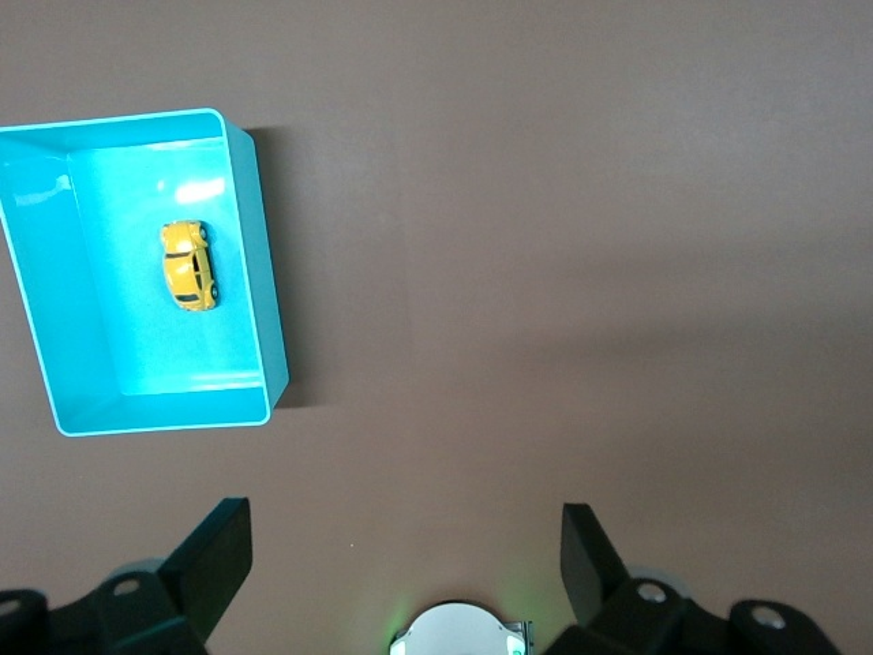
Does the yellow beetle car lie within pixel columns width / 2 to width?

no

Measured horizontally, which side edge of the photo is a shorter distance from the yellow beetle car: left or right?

left

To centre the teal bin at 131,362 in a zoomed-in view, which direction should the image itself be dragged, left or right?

right

